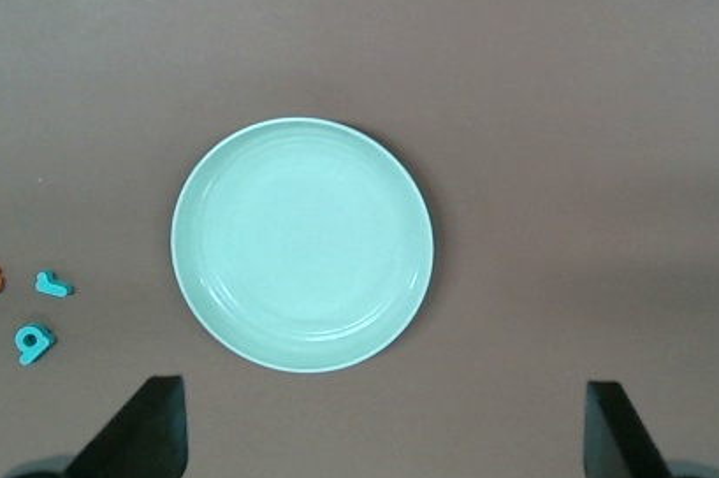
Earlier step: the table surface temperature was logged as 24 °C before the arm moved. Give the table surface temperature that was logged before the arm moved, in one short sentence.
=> The logged table surface temperature was 24 °C.
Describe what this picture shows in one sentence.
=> A pale turquoise plate sits on a plain brownish-grey surface, with a few small colourful pieces at the left and two dark gripper fingers at the bottom.
Is the green plate near 303,246 to the gripper's left or to its right?
=> Measured against the claw, the green plate near 303,246 lies left.
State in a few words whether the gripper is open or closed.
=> It is open.
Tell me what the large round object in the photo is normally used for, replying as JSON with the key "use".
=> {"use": "serving or holding food"}
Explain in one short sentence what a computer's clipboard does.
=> It temporarily holds copied or cut data so that it can be pasted elsewhere.
What's the approach-axis offset to the green plate near 303,246 from the fingertips?
=> Looking down the gripper's axis, the fingertips are behind the green plate near 303,246 by 365mm.
